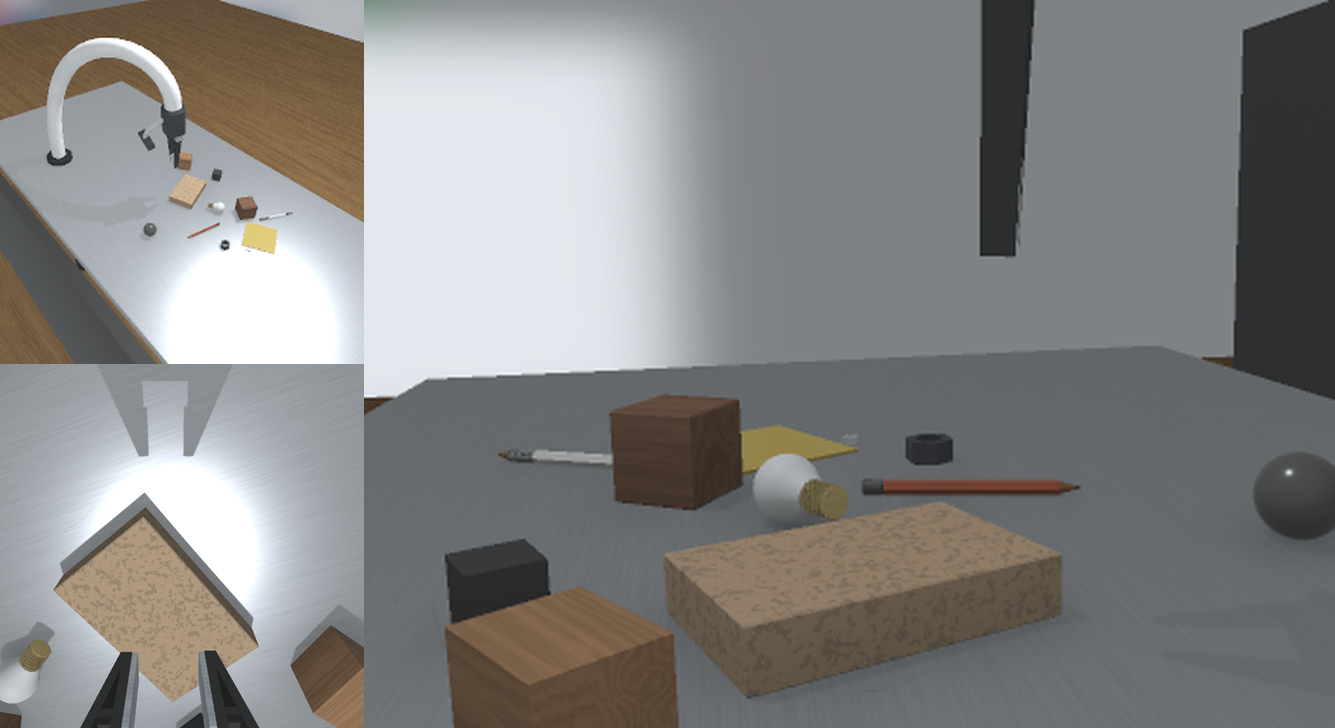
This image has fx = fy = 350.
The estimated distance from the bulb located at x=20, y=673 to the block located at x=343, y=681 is 0.228 m.
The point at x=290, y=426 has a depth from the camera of 0.227 m.
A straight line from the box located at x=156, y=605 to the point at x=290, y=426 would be 0.146 m long.
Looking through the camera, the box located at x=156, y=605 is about 0.241 m away.
